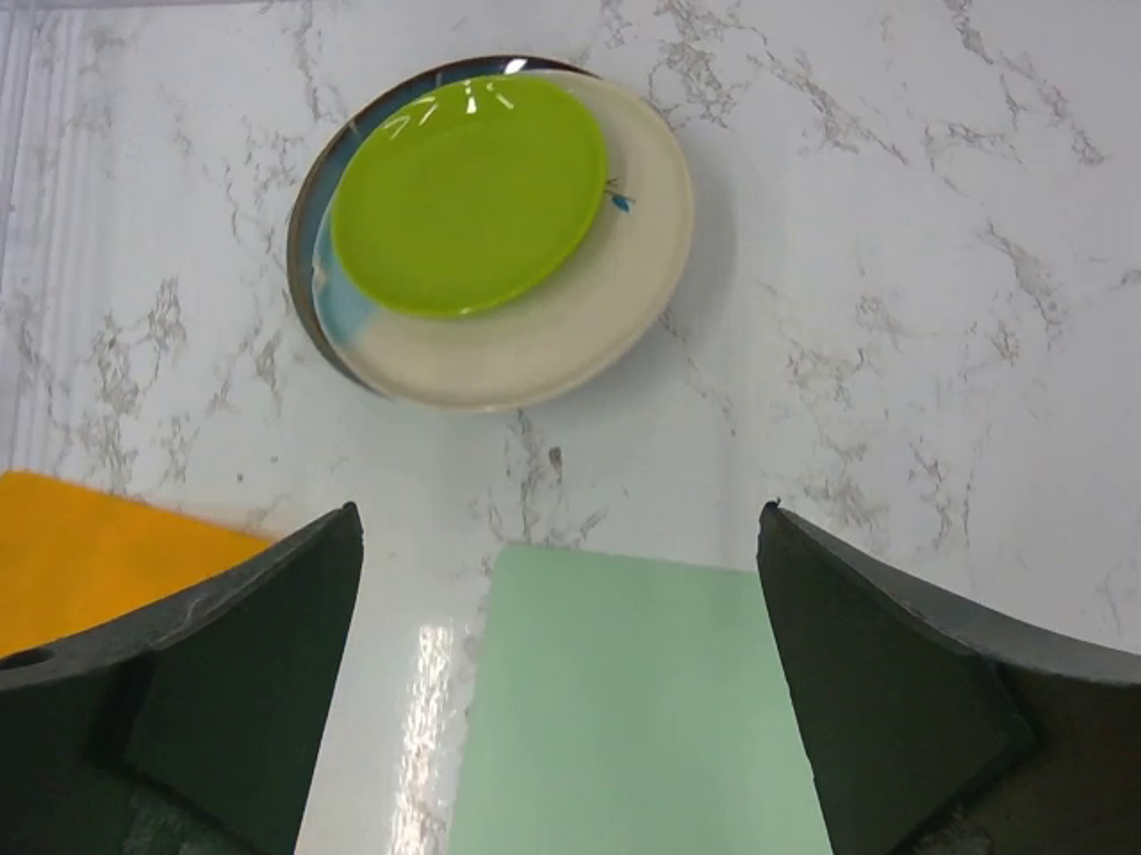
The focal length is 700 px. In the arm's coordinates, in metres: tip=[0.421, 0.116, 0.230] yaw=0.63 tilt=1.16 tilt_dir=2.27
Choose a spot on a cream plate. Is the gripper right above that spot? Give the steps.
Cream plate: at (521, 355)
Spot straight below the gripper: (629, 591)
Error right in the image ≈ -0.045 m
Error up in the image ≈ 0.111 m
Image right, in the arm's axes = (cos(yaw), sin(yaw)) = (cos(0.63), sin(0.63)) = (0.808, 0.589)
Image up, in the arm's axes = (-sin(yaw), cos(yaw)) = (-0.589, 0.808)
Move = error right * image right + error up * image up = -0.045 * (0.808, 0.589) + 0.111 * (-0.589, 0.808) = (-0.102, 0.063) m
Goal = tip + move = (0.421, 0.116) + (-0.102, 0.063) = (0.319, 0.179) m
Distance to move = sqrt((-0.102)^2 + 0.063^2) = 0.120 m
Lined up (within 0.02 m)? 0.120 >= 0.02, so no
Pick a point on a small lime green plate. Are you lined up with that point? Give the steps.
Small lime green plate: at (473, 191)
Spot straight below the gripper: (629, 591)
Error right in the image ≈ -0.071 m
Error up in the image ≈ 0.204 m
Image right, in the arm's axes = (cos(yaw), sin(yaw)) = (cos(0.63), sin(0.63)) = (0.808, 0.589)
Image up, in the arm's axes = (-sin(yaw), cos(yaw)) = (-0.589, 0.808)
Move = error right * image right + error up * image up = -0.071 * (0.808, 0.589) + 0.204 * (-0.589, 0.808) = (-0.178, 0.123) m
Goal = tip + move = (0.421, 0.116) + (-0.178, 0.123) = (0.243, 0.239) m
Distance to move = sqrt((-0.178)^2 + 0.123^2) = 0.216 m
Lined up (within 0.02 m)? 0.216 >= 0.02, so no
